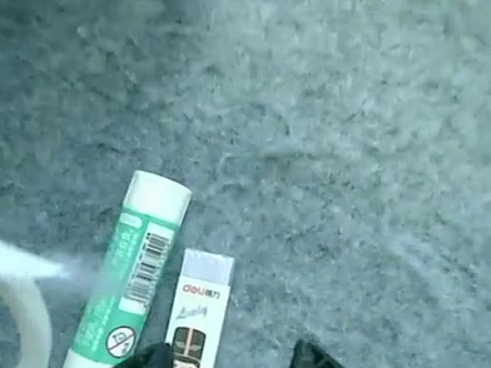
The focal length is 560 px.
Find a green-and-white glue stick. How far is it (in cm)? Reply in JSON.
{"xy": [157, 202], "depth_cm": 17.1}
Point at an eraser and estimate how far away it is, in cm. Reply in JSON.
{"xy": [204, 281], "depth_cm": 17.1}
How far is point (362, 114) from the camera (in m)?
0.185
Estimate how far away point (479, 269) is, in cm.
17.9
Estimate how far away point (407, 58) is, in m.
0.186
